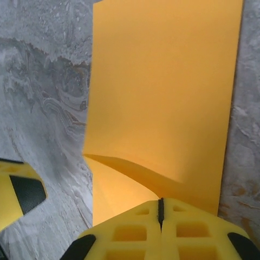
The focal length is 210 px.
From the tips of the fingers, how far is it to the paper at (x=163, y=81)? Give it in cm. About 5.9 centimetres
